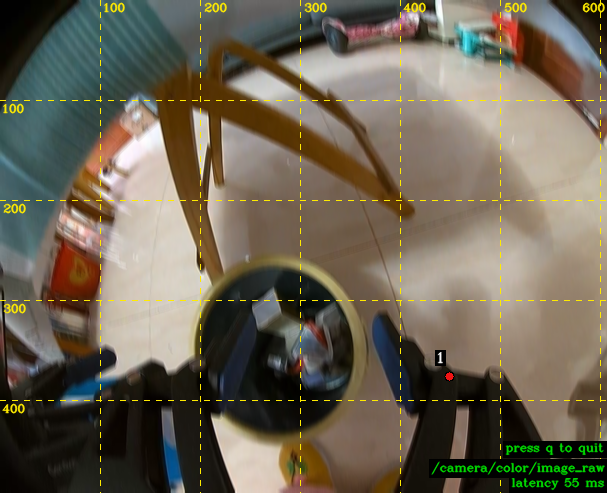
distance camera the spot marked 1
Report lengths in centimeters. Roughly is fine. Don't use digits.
Seven centimetres

